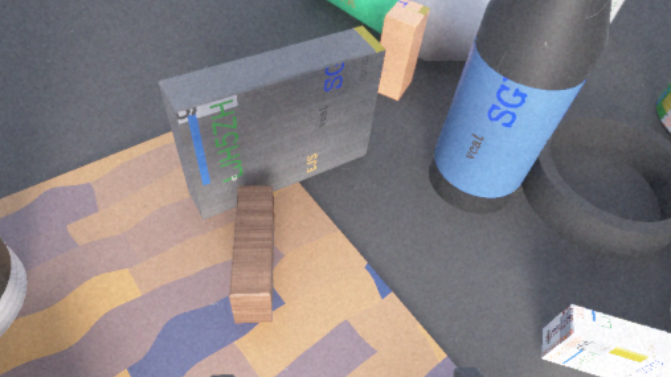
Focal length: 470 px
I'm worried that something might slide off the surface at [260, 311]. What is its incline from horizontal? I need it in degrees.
90°
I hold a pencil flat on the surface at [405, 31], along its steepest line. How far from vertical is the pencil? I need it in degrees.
1°
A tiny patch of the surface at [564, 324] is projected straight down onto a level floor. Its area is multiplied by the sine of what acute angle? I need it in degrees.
1°
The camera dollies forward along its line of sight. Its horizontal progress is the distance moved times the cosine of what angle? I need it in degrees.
52°
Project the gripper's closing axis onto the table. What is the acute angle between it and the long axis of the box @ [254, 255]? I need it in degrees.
87°
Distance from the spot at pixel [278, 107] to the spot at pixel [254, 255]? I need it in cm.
6 cm
